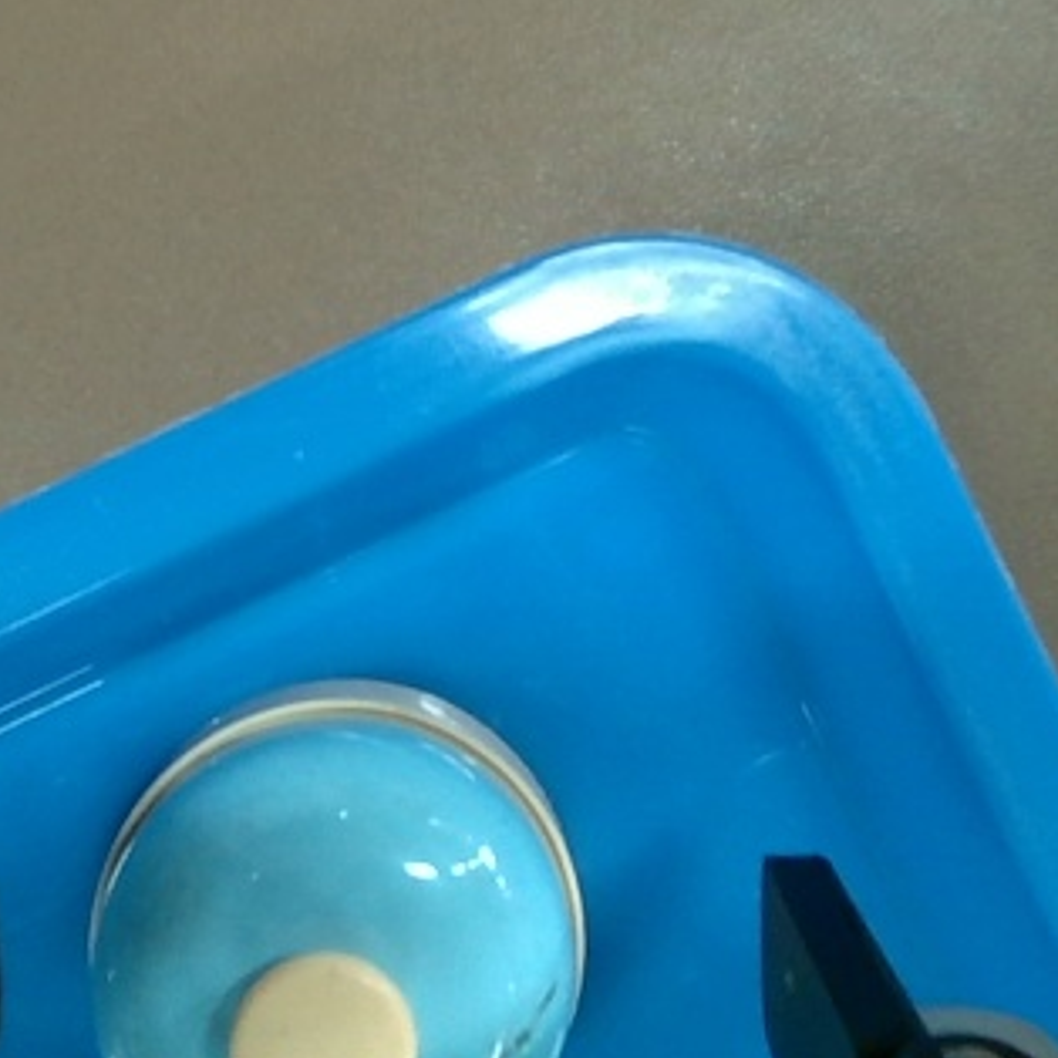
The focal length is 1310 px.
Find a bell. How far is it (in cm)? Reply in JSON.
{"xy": [335, 955], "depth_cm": 14.0}
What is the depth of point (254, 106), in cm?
18.9
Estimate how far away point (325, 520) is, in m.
0.166
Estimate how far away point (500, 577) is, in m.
0.184
